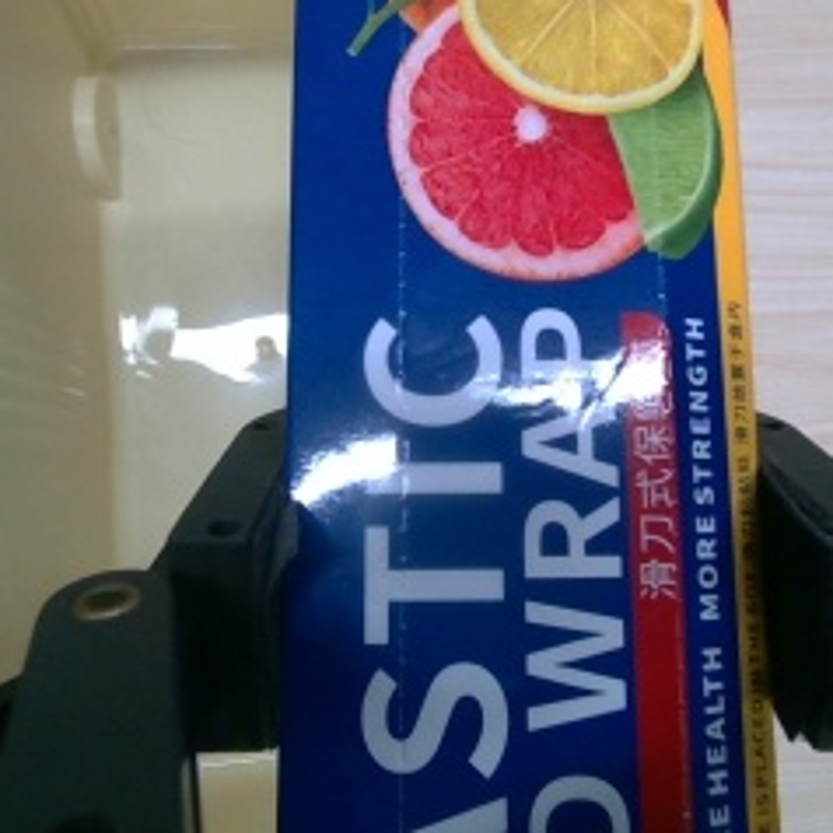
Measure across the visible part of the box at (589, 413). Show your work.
True size: about 5.2 cm
Opposite edges: (288, 413), (754, 413)
Apparent size = 754 - 288 = 466 px
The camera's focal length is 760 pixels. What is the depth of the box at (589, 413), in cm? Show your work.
Distance from the camera = focal length * true size / apparent size = 760 * 5.2 / 466 = 8.5 cm
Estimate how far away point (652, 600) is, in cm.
8.1
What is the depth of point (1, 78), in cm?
25.2
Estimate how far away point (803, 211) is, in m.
0.397
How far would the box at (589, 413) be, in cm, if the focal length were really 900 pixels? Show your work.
Distance from the camera = focal length * true size / apparent size = 900 * 5.2 / 466 = 10.0 cm
